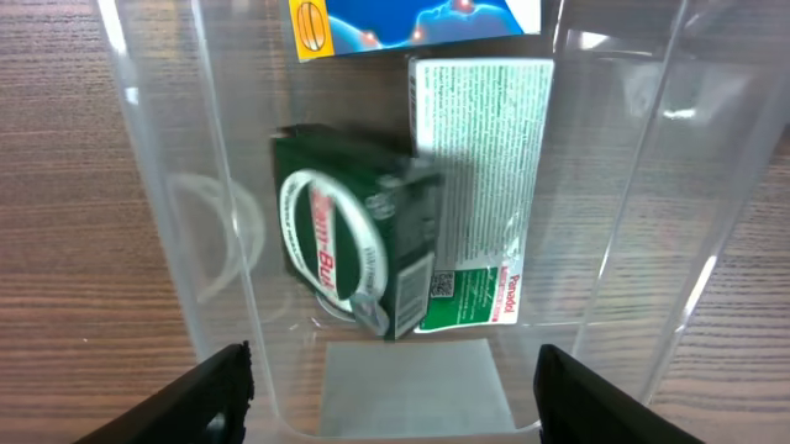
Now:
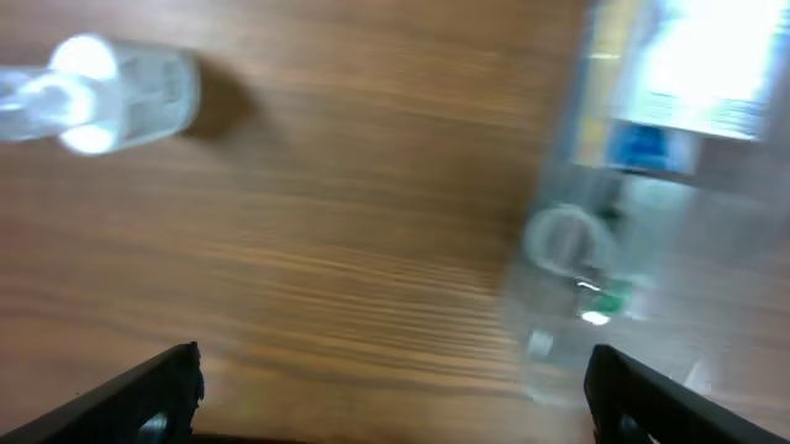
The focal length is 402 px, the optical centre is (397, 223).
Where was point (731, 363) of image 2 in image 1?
[712, 345]
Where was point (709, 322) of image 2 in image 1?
[667, 294]
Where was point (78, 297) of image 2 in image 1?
out of view
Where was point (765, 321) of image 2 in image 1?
[764, 278]
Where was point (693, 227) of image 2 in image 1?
[611, 144]
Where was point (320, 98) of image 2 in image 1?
out of view
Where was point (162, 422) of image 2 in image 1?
on the gripper
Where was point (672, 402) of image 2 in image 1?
on the gripper
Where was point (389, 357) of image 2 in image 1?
hidden
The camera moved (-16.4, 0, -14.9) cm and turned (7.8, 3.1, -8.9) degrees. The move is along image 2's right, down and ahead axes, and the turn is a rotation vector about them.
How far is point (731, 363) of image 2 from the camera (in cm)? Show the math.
In image 1: (712, 345)
Lens distortion: small
With the camera's turn undone = (712, 345) rotated by (-7.8, -3.1, 8.9) degrees = (669, 449)
Parallax in y = 449 - 363 = 86 px
Pixels from centre = 449 - 223 = 226 px
Depth = (focal length × move down - pixels from centre × move ahead) / parallax = (402 × 0 - 226 × (-14.9)) / 86 = (0 - (-3367.4)) / 86 = 3367.4 / 86 = 39.2 cm
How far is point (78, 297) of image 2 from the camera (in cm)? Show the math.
In image 1: out of view, so can't triangulate
Depth ≈ 35.2 cm
